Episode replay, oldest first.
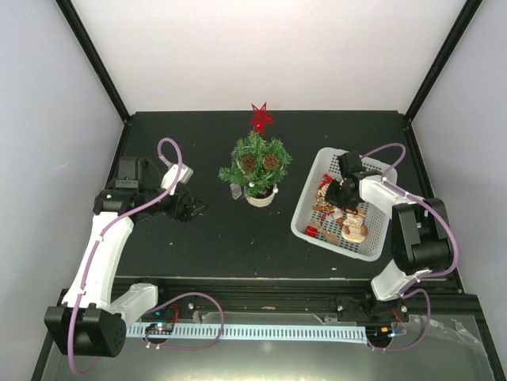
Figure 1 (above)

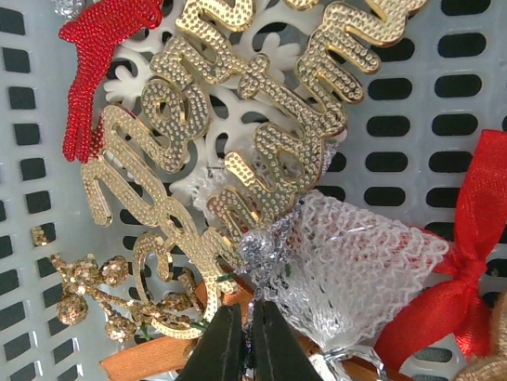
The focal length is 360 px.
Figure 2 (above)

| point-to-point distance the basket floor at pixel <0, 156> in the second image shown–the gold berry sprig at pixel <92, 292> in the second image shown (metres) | 0.049 |
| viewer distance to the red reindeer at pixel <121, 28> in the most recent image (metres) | 0.100 |
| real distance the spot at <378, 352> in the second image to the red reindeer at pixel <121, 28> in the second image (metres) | 0.111 |
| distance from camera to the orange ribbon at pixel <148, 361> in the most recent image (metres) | 0.123 |
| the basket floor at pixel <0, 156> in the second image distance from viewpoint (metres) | 0.098 |
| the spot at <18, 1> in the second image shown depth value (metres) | 0.098 |
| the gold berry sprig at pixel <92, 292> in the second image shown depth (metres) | 0.113 |
